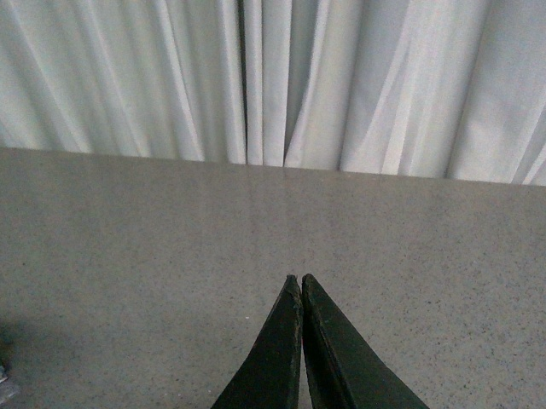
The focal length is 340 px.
The distance between the camera and pixel (339,139) comes out to 23.7 inches.
The estimated distance from pixel (120,56) to pixel (56,207) is 11.3 inches.
As the crow flies, pixel (489,239) to pixel (339,139) is 11.1 inches.
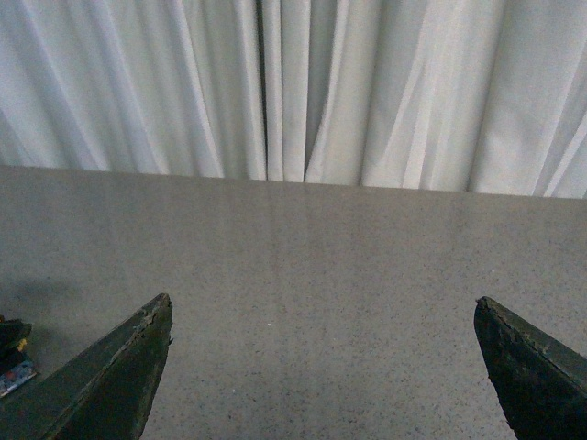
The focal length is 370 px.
The distance between the camera and pixel (160,407) comes out to 12.3 inches.
The estimated distance from pixel (190,325) to pixel (349,140) is 16.1 inches.
As the crow flies, pixel (36,322) to pixel (14,148) is 22.2 inches.
